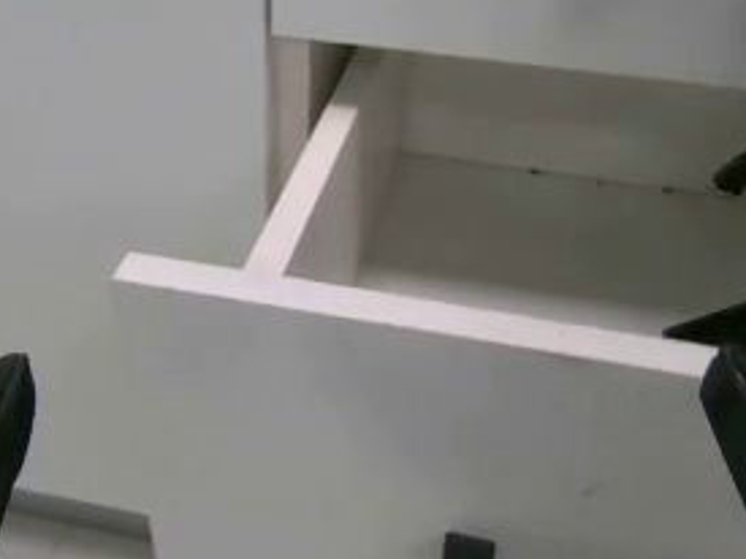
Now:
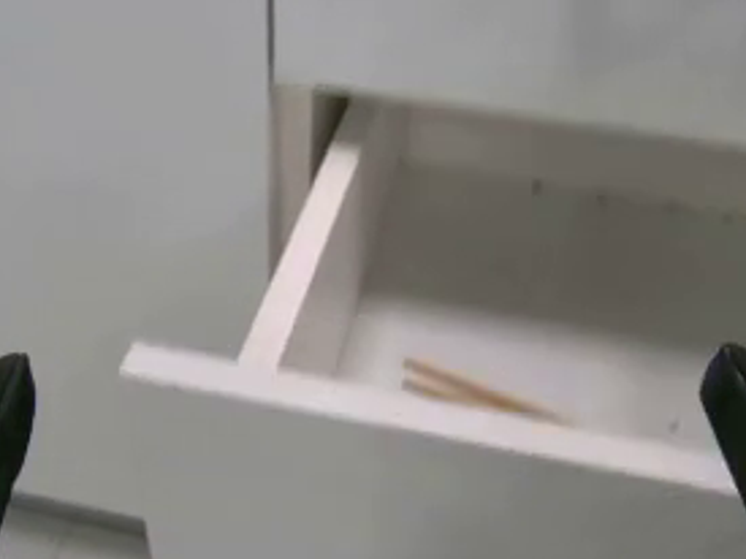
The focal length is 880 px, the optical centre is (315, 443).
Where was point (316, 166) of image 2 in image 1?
[314, 121]
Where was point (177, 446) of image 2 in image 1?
[173, 364]
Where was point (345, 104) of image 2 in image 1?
[344, 65]
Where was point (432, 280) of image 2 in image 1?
[431, 255]
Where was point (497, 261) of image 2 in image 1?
[496, 237]
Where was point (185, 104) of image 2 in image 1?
[183, 64]
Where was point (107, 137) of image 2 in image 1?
[105, 100]
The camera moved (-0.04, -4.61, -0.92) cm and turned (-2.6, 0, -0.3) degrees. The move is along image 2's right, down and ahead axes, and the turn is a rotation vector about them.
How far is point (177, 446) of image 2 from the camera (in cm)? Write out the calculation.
Same point in image 1: (173, 364)
Lens distortion: small
Corrected for the turn = (173, 364) rotated by (2.6, 0, 0.3) degrees = (173, 323)
Parallax in y = 323 - 446 = -123 px
Pixels from centre = 323 - 443 = -120 px
Depth = (focal length * move down - pixels from centre * move ahead) / parallax = (880 * (-4.61) - (-120) * (-0.92)) / (-123) = (-4056.8 - 110.4) / (-123) = -4167.2 / (-123) = 33.9 cm
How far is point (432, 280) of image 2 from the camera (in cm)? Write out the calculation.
Same point in image 1: (431, 255)
Lens distortion: small
Corrected for the turn = (431, 255) rotated by (2.6, 0, 0.3) degrees = (433, 213)
Parallax in y = 213 - 280 = -67 px
Pixels from centre = 213 - 443 = -230 px
Depth = (focal length * move down - pixels from centre * move ahead) / parallax = (880 * (-4.61) - (-230) * (-0.92)) / (-67) = (-4056.8 - 211.6) / (-67) = -4268.4 / (-67) = 63.7 cm
